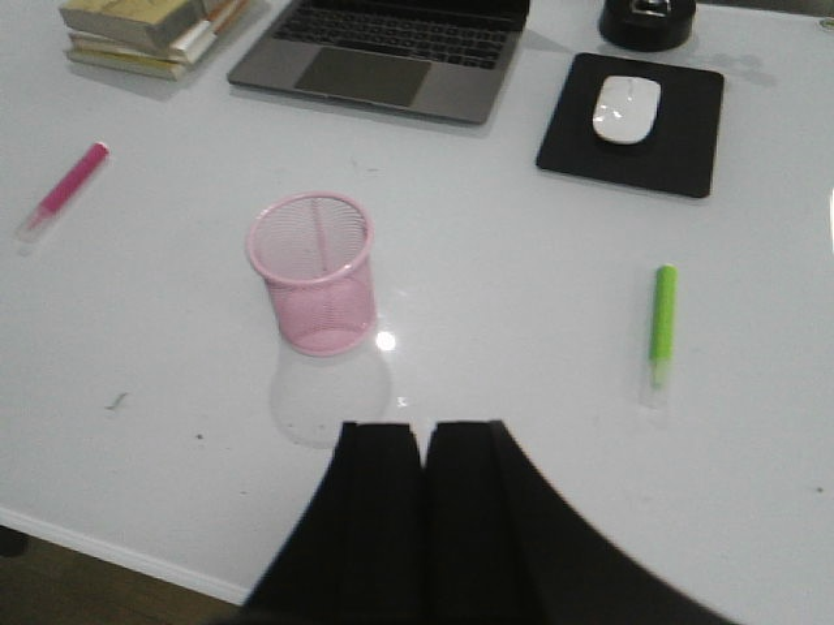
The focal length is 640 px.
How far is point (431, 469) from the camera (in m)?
0.104
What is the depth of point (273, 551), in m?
0.422
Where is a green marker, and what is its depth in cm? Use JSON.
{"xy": [667, 274], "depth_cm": 52.4}
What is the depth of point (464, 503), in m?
0.094
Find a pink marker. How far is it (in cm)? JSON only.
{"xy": [35, 224], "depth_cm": 60.5}
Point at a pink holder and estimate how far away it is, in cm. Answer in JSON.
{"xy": [308, 244], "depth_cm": 51.0}
